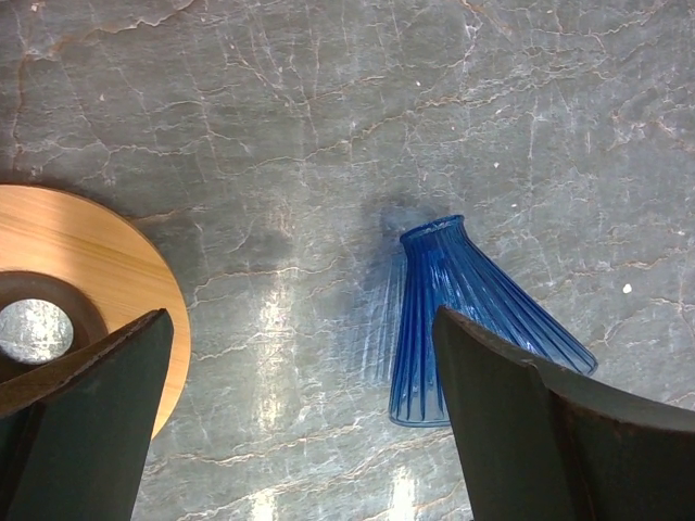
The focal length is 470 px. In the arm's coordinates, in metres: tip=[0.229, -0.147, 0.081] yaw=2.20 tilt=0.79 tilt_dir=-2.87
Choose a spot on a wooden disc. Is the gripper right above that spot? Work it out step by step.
Wooden disc: at (2, 282)
Going straight down, the gripper lands at: (250, 279)
Offset right in the picture ≈ -0.092 m
Offset up in the picture ≈ 0.009 m
Picture right, in the arm's axes = (cos(yaw), sin(yaw)) = (cos(2.20), sin(2.20)) = (-0.589, 0.808)
Picture up, in the arm's axes = (-sin(yaw), cos(yaw)) = (-0.808, -0.589)
Move = offset right · picture right + offset up · picture up = -0.092 · (-0.589, 0.808) + 0.009 · (-0.808, -0.589) = (0.047, -0.080) m
New position = tip + move = (0.229, -0.147) + (0.047, -0.080) = (0.276, -0.227) m
Distance to move = √(0.047² + (-0.080)²) = 0.093 m
Lined up (within 0.02 m)? 0.093 ≥ 0.02, so no
